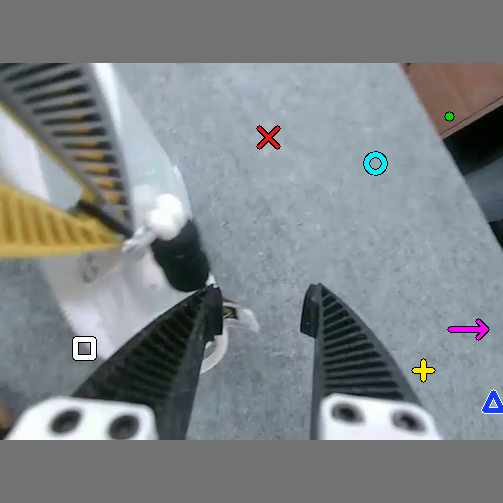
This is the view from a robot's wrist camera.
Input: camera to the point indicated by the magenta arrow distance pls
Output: 42.2 cm
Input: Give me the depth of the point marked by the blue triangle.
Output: 40.0 cm
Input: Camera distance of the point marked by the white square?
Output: 26.9 cm
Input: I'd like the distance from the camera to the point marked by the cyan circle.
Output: 42.1 cm
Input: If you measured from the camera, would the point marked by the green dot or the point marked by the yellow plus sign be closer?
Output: the point marked by the yellow plus sign
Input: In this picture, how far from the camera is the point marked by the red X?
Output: 37.4 cm
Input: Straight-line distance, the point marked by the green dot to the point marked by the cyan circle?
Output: 90.9 cm
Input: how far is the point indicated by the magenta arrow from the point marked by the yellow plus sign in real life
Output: 11.3 cm
